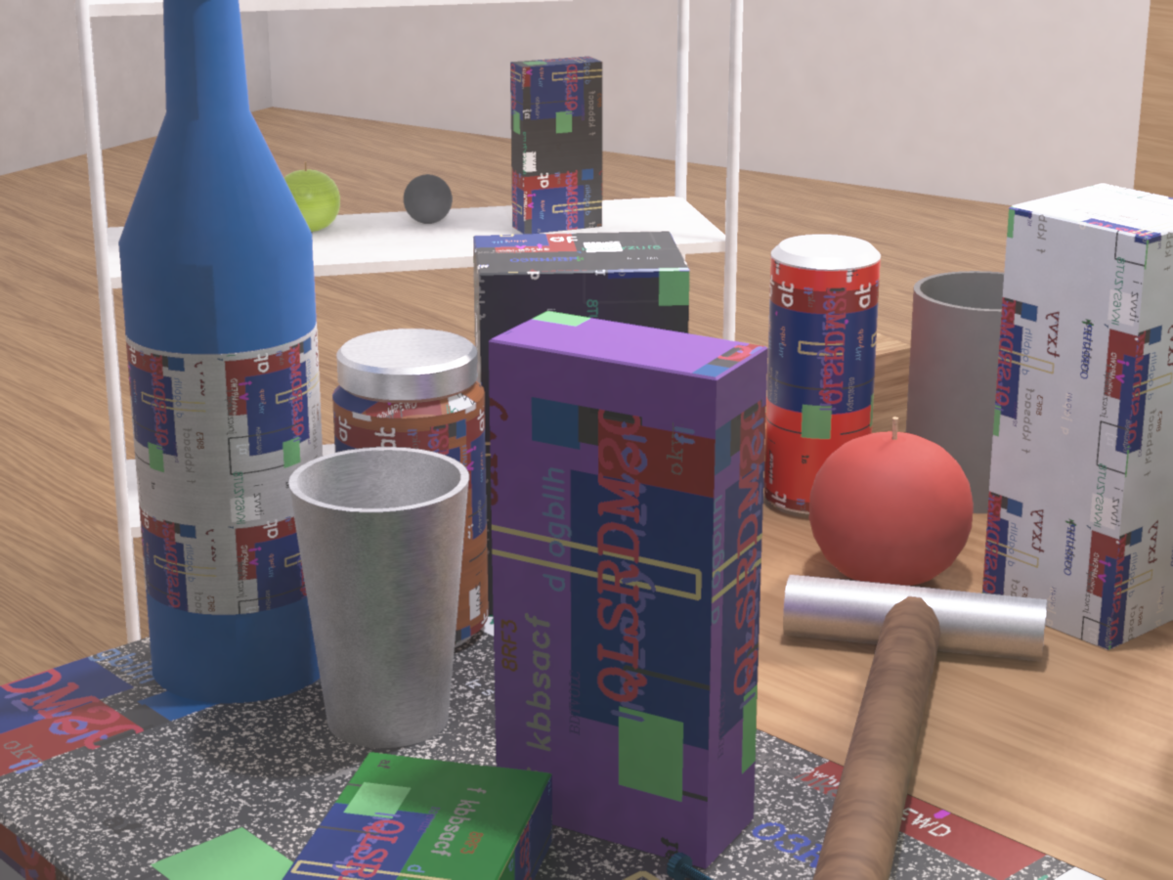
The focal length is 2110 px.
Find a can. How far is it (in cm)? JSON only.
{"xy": [817, 359], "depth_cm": 101.9}
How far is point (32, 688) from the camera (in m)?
0.878
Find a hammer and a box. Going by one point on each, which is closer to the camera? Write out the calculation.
Hammer: at (896, 692), depth ~ 81.7 cm
Box: at (629, 576), depth ~ 72.2 cm
Compare the depths: 72.2 < 81.7
Closer: box
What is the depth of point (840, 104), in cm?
479.1
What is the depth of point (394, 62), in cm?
543.4
